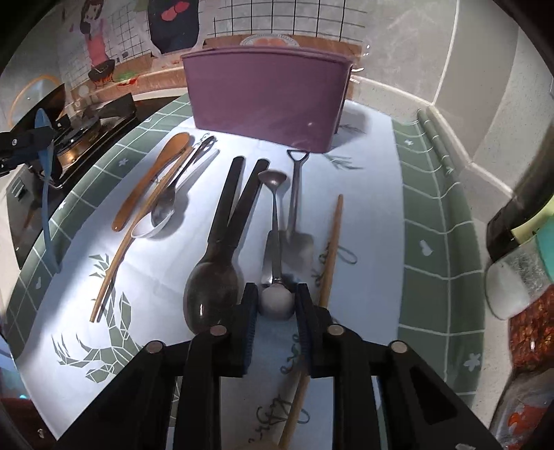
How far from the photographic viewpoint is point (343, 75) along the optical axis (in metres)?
0.141

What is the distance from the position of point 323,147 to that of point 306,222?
98 mm

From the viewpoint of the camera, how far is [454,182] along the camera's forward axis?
158 millimetres

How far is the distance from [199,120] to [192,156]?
6.4 centimetres

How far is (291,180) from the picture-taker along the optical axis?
7.44 inches

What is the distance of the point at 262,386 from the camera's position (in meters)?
0.098

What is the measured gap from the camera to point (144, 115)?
0.285 m

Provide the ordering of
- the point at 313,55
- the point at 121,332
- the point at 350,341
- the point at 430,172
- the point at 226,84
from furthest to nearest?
1. the point at 430,172
2. the point at 226,84
3. the point at 313,55
4. the point at 121,332
5. the point at 350,341

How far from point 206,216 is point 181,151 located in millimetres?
109

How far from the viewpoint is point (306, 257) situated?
145 mm

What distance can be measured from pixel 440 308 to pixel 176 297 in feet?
0.633

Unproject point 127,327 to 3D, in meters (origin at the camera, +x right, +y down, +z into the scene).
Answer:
(-0.104, 0.064, 0.111)

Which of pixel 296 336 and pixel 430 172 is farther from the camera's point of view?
pixel 430 172

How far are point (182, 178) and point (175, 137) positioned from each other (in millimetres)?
82

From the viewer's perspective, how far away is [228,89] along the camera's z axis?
0.599 ft

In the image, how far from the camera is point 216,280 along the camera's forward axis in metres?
0.131

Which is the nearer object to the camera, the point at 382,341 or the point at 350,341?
the point at 350,341

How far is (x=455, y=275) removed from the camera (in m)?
0.128

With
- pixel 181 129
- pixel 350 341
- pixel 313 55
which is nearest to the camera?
pixel 350 341

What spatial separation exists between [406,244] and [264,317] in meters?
0.126

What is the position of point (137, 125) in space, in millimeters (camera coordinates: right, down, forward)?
(-231, -182, 264)

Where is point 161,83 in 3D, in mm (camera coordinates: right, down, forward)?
(-291, -385, 378)
